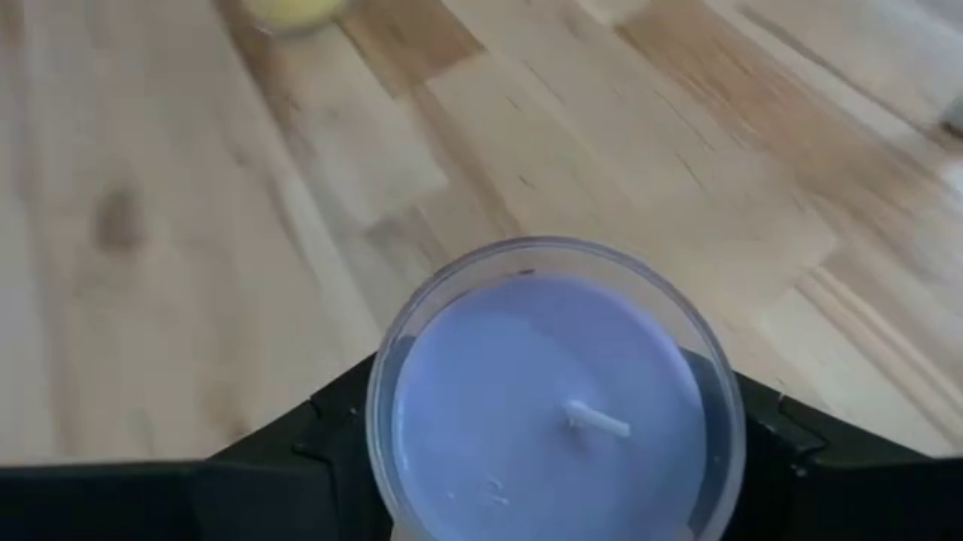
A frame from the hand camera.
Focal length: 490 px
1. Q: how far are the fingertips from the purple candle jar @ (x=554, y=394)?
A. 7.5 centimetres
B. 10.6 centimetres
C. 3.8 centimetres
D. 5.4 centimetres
C.
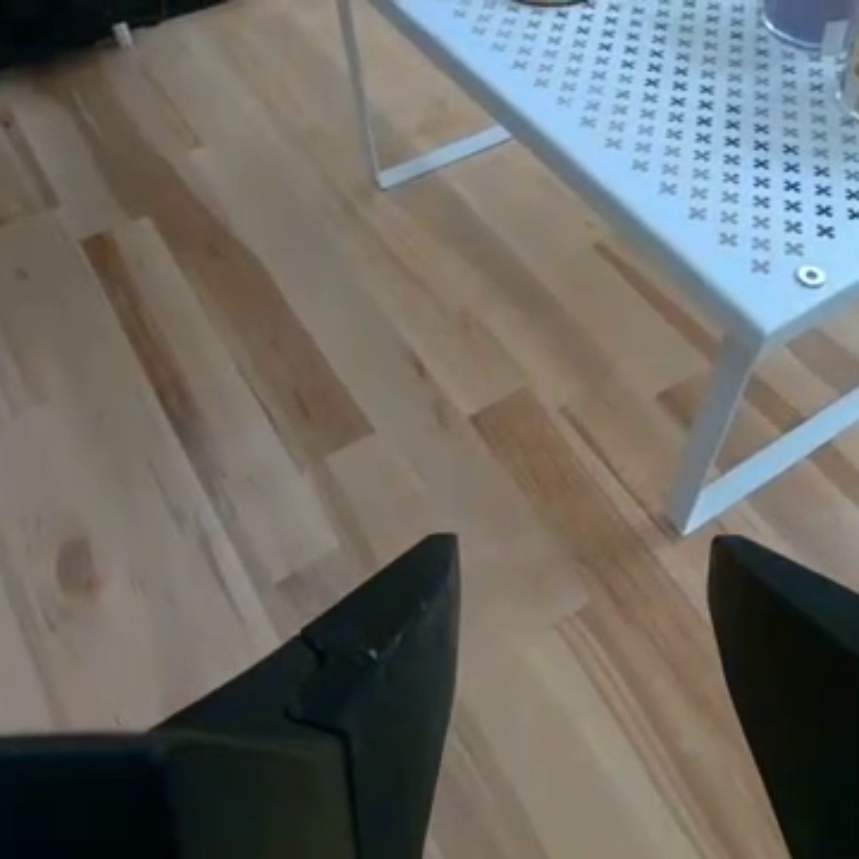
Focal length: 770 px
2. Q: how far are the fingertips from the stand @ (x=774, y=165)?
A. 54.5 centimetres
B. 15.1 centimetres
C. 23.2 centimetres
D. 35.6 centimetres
C.
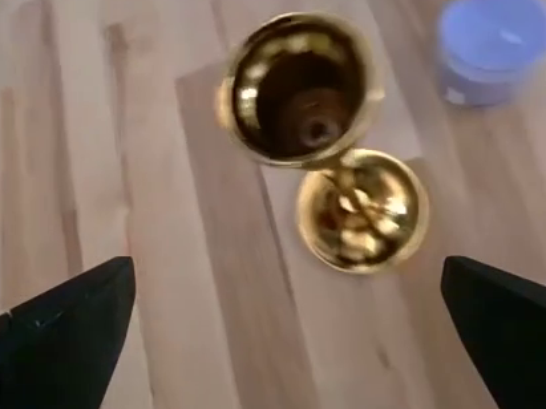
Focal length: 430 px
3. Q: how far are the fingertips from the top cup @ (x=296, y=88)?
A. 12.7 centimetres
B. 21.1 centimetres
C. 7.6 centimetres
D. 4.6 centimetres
D.
